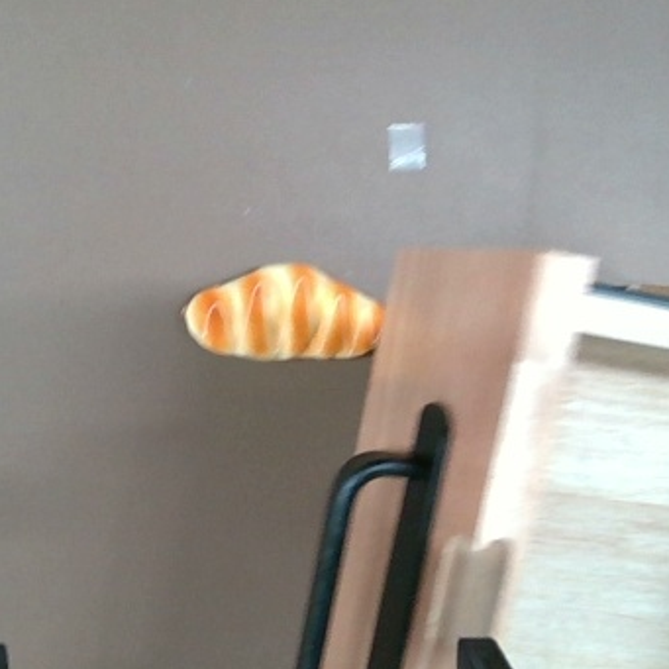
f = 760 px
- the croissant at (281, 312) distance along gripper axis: 332 mm
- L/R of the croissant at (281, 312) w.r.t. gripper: right
